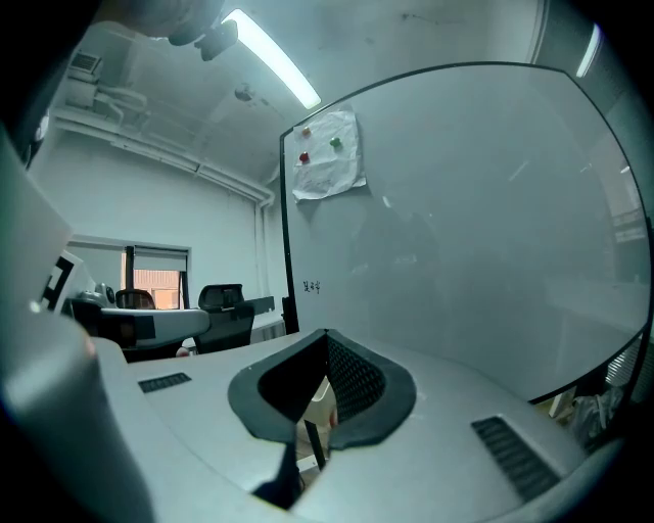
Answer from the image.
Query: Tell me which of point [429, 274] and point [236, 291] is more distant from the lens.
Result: point [236, 291]
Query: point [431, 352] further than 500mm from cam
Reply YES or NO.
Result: NO
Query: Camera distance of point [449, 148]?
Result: around 222mm
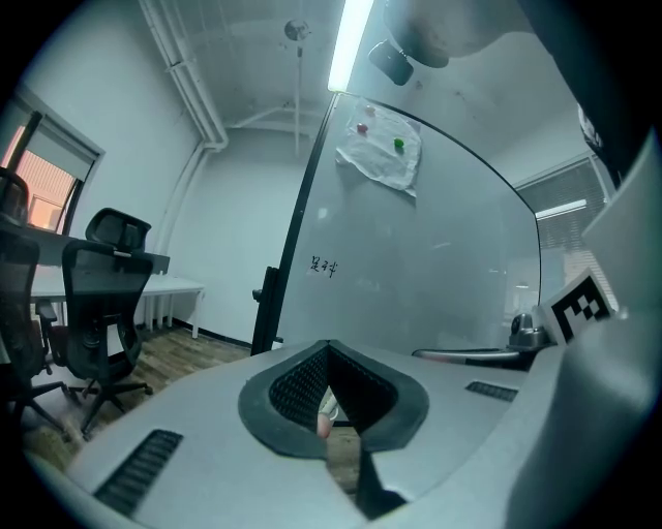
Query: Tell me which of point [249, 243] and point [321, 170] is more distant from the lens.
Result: point [249, 243]
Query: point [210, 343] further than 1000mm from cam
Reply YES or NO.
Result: YES
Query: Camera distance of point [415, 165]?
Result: around 328mm
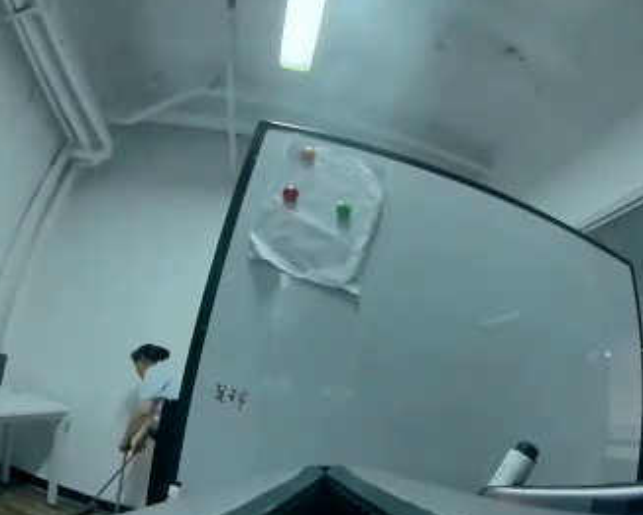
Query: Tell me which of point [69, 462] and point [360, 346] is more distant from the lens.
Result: point [69, 462]
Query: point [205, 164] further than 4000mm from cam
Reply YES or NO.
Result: NO
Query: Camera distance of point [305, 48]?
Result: around 1557mm
